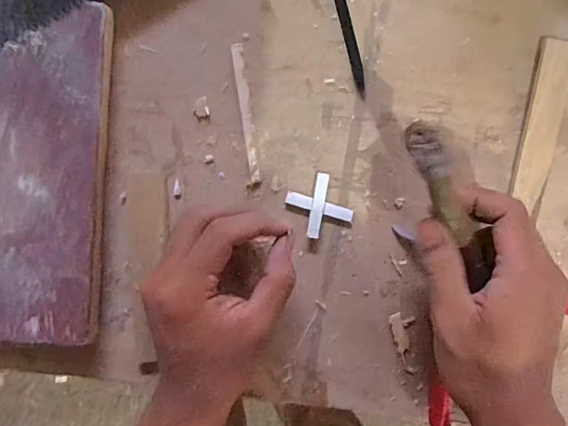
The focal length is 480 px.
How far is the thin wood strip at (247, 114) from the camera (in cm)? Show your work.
Edge pixels: (237, 43), (255, 184)
Physical size ≈ 10.1 cm
Size in pixels = √((255 − 237)² + (184 − 43)²) = 142 px
Depth = focal length × physical size ÷ size in pixels = 480 × 10.1 ÷ 142 = 34.1 cm
